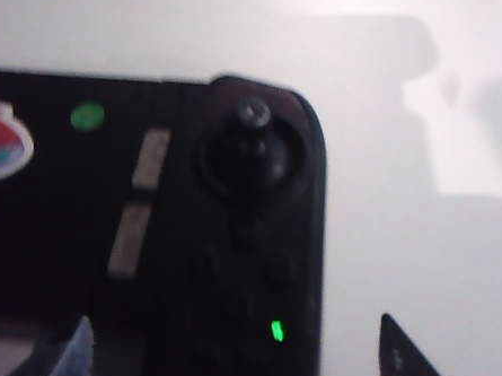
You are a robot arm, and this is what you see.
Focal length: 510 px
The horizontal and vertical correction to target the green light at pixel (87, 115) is 5.2 centimetres left and 0.0 centimetres up.
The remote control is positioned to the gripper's left.
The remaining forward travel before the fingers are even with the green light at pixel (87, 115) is 7.3 centimetres.
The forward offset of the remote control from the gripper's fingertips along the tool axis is 4.0 centimetres.
